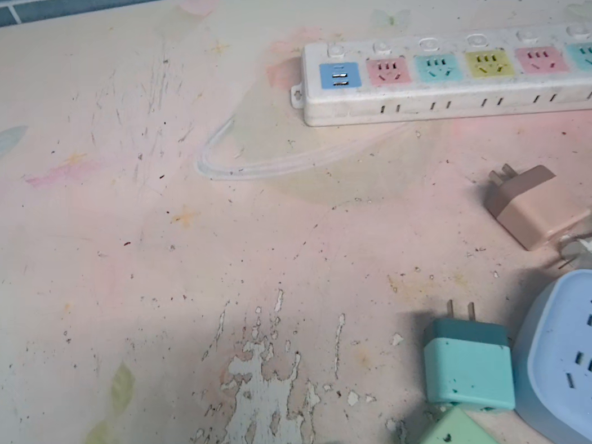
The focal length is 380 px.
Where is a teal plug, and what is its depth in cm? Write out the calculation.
Pixel: (468, 353)
Endpoints: (469, 304), (469, 409)
Apparent size = 409 − 304 = 105 px
True size ≈ 6.4 cm
Distance = focal length × true size ÷ apparent size = 380 × 6.4 ÷ 105 = 23.2 cm
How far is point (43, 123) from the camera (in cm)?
39.8
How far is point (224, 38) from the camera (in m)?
0.43
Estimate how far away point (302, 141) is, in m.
0.34
